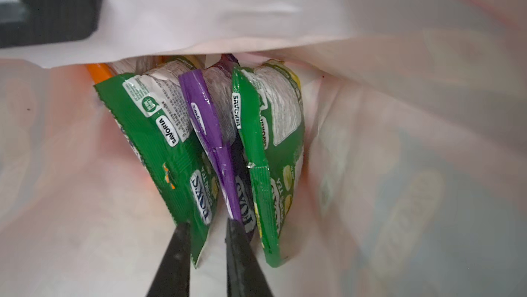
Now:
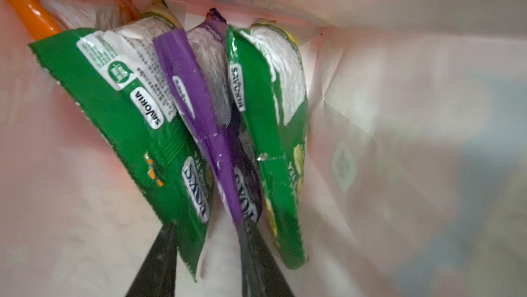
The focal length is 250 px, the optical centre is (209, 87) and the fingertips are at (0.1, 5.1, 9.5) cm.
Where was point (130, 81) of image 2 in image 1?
[156, 111]
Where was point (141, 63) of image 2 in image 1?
[165, 98]
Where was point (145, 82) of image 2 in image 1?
[167, 112]
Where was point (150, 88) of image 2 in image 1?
[170, 116]
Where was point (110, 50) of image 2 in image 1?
[144, 88]
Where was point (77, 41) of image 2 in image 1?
[123, 82]
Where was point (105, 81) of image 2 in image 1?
[139, 110]
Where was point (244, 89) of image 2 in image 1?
[240, 112]
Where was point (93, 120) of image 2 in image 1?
[129, 138]
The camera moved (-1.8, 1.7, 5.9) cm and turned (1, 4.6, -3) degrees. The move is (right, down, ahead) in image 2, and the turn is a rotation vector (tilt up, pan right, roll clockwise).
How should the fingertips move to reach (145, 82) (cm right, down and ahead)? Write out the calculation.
Same point in image 1: (167, 112)
Lens distortion: small, but non-square pixels can throw off triangulation
Depth by eye ≈ 11.4 cm
Right of the camera = (x − centre x) × depth ÷ focal length = (145 − 209) × 11.4 ÷ 250 = -2.9 cm
Down from the camera = (y − centre y) × depth ÷ focal length = (82 − 87) × 11.4 ÷ 250 = -0.2 cm
From the fingertips = (right, down, depth) − fingertips = (-2.9, -0.2, 11.4) − (0.1, 5.1, 9.5) = (-3.0, -5.3, 1.9) cm
Would the fingertips close on that exact spot? no
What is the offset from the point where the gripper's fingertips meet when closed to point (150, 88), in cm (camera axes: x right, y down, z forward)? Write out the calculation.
Same point in image 1: (170, 116)
Lens distortion: small, but non-square pixels can throw off triangulation
Depth by eye ≈ 11.4 cm
Right of the camera = (x − centre x) × depth ÷ focal length = (150 − 209) × 11.4 ÷ 250 = -2.7 cm
Down from the camera = (y − centre y) × depth ÷ focal length = (88 − 87) × 11.4 ÷ 250 = 0.0 cm
From the fingertips = (right, down, depth) − fingertips = (-2.7, 0.0, 11.4) − (0.1, 5.1, 9.5) = (-2.8, -5.1, 1.9) cm
Would the fingertips close on that exact spot? no
